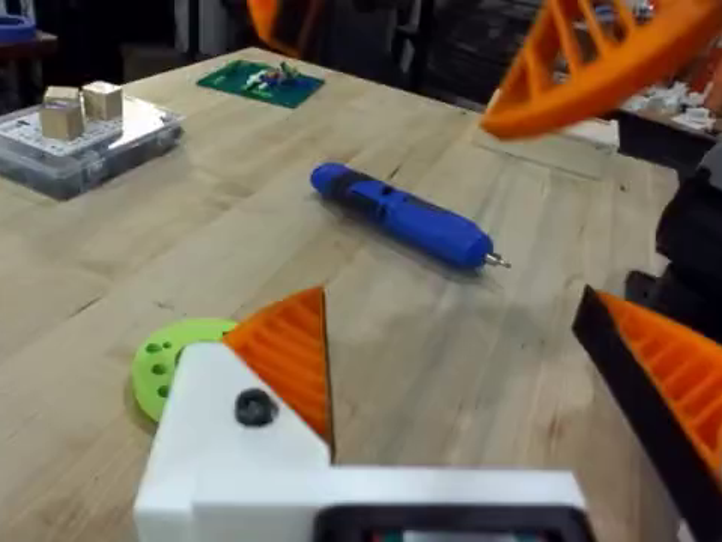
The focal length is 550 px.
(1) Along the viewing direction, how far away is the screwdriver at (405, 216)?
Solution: 20.1 inches
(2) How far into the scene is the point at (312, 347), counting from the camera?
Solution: 6.0 inches
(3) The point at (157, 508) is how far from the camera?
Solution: 4.1 inches
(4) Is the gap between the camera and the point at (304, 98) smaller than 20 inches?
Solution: no
